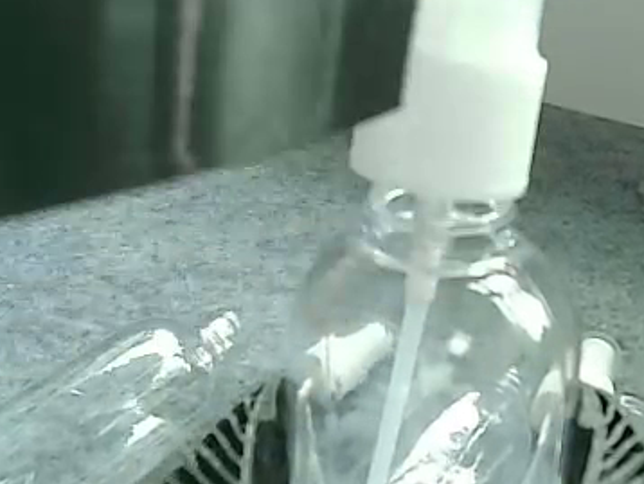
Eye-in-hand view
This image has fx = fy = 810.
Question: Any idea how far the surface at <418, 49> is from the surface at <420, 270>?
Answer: around 1.1 inches

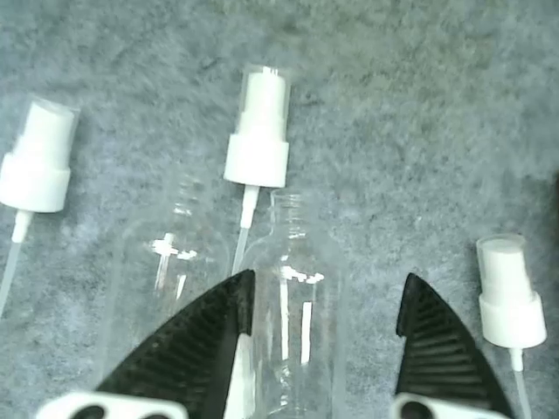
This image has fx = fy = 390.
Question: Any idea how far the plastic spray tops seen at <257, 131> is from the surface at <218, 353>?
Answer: around 3.0 inches

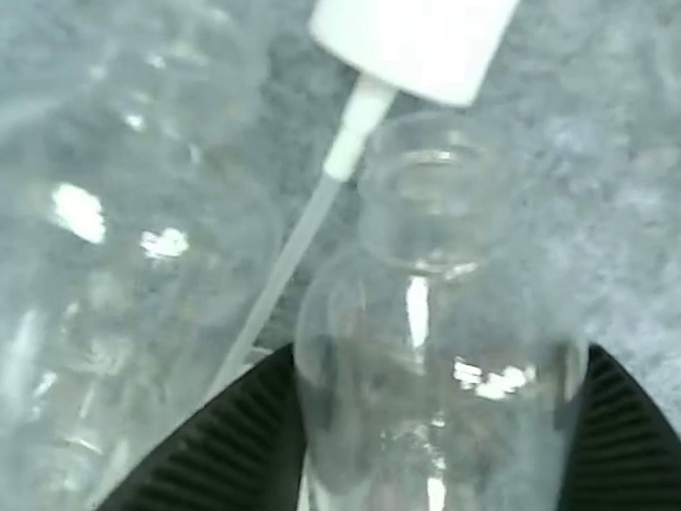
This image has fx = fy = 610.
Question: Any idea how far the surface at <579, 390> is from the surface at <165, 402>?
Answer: around 3.4 inches

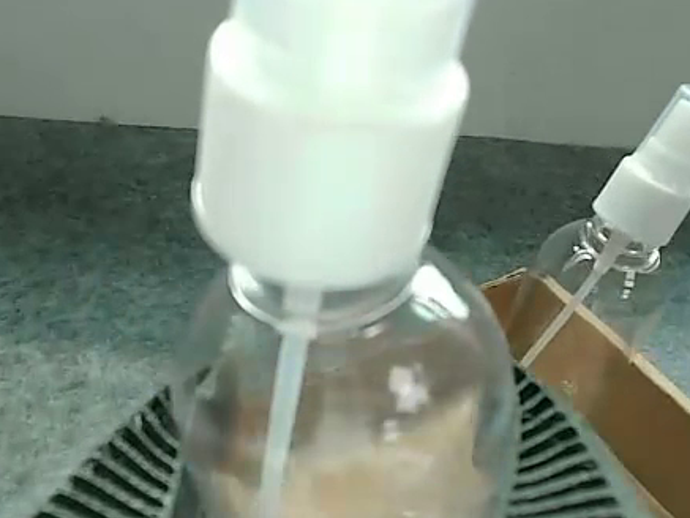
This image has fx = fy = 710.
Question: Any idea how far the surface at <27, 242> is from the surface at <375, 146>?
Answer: around 11.1 inches

